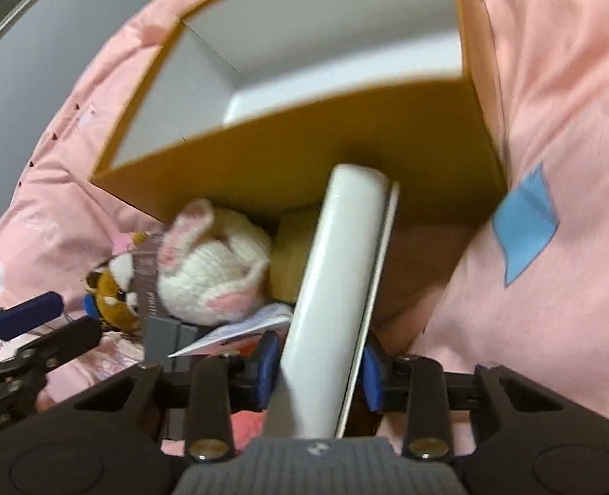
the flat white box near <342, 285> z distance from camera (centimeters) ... 13.1
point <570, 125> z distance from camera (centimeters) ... 11.1
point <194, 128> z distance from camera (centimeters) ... 37.9
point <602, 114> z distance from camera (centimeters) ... 9.8
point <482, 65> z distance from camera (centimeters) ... 14.9
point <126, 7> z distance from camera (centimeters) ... 152.9
